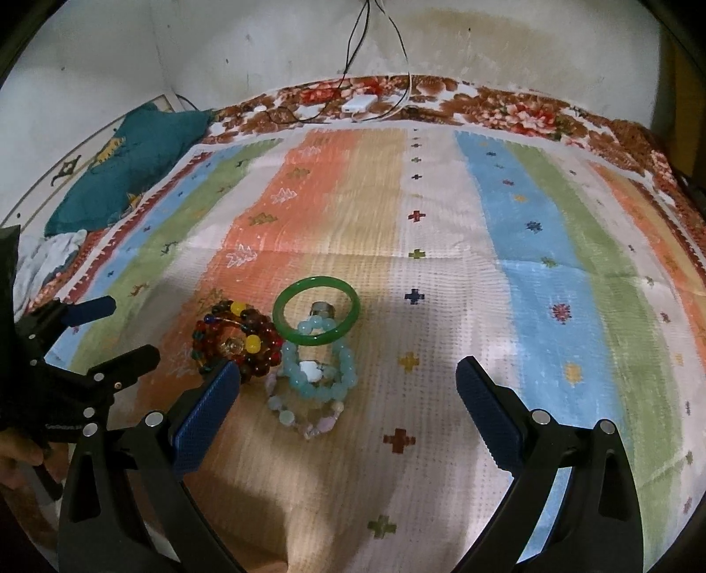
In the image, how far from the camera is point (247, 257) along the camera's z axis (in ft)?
0.941

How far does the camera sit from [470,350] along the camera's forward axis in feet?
0.603

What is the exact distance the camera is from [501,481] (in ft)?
0.385

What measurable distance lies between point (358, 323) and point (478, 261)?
129 mm

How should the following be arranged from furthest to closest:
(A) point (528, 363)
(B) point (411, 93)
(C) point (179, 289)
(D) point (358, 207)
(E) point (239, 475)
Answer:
(B) point (411, 93) → (D) point (358, 207) → (C) point (179, 289) → (A) point (528, 363) → (E) point (239, 475)

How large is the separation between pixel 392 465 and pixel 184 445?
12.6 cm

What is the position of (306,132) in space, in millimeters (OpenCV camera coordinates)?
(-103, -359, 543)

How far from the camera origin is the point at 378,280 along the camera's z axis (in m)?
0.241

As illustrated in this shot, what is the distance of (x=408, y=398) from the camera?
0.169 metres

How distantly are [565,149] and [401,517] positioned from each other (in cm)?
75.5

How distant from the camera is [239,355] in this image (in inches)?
7.83

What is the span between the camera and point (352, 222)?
304 mm

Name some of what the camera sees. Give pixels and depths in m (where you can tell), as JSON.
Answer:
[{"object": "striped cloth", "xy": [507, 246], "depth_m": 0.247}, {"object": "floral bedspread", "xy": [520, 109], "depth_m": 0.529}, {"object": "pale blue bead bracelet", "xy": [318, 369]}, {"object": "teal pillow", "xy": [128, 162]}, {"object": "pale pink bead bracelet", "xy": [305, 412]}, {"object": "small silver ring", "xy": [322, 309]}]

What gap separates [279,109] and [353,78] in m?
0.271

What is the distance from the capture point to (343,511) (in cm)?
12.2

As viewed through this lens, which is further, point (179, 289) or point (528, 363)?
point (179, 289)

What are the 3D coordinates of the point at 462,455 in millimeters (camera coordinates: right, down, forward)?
(69, 104, 136)

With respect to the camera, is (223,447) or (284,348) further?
(284,348)
